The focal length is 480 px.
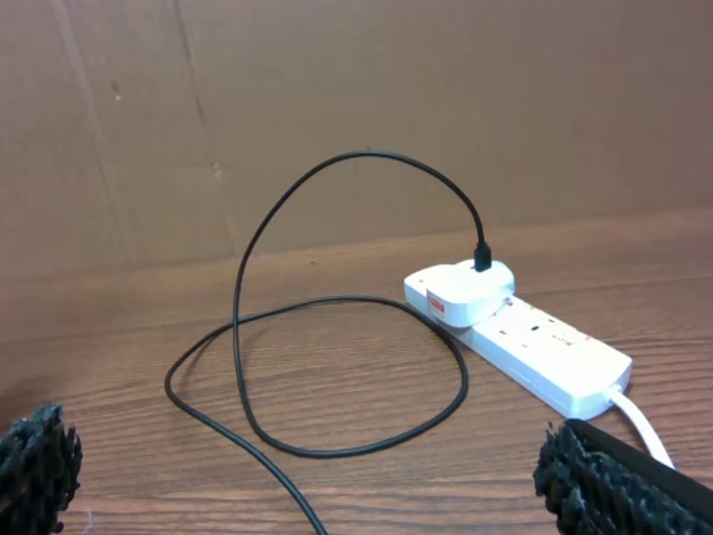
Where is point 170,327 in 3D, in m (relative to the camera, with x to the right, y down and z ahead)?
(-0.197, 0.063, 0.494)

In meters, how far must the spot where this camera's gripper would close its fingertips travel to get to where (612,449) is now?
0.051

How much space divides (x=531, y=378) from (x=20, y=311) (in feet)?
1.907

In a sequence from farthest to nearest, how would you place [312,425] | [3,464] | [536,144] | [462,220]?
1. [462,220]
2. [536,144]
3. [312,425]
4. [3,464]

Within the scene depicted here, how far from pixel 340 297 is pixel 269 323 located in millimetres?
79

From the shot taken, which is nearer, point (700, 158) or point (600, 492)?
point (600, 492)

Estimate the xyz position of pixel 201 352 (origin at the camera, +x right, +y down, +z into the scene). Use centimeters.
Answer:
(-14.7, 8.1, 44.6)

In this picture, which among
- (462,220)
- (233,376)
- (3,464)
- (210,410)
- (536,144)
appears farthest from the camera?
(462,220)

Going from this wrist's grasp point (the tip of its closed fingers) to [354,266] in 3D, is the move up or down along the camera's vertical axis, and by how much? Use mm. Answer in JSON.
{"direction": "up", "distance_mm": 36}

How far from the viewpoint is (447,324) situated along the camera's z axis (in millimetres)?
427

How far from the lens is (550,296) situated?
46.9 centimetres

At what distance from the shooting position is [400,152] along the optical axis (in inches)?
23.12

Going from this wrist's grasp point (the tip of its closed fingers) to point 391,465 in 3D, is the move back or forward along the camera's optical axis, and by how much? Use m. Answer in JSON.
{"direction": "forward", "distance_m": 0.216}

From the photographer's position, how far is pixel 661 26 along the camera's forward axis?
1.740ft

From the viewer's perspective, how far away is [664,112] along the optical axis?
0.569 meters

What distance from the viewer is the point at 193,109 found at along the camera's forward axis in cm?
56.2

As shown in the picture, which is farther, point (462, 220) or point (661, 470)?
point (462, 220)

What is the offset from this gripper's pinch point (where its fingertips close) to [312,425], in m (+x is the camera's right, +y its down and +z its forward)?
(-0.025, 0.081, 0.255)

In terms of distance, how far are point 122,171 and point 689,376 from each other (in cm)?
61.9

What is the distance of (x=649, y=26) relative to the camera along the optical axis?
530 millimetres

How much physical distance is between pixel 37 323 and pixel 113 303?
87 mm

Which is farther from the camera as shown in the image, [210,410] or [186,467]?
[210,410]

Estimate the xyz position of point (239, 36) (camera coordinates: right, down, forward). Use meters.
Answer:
(-0.131, -0.259, 0.528)

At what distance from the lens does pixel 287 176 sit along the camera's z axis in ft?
1.964

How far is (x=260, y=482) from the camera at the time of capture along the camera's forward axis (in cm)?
30.9

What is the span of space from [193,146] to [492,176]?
368 mm

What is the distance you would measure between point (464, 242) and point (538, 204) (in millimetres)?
110
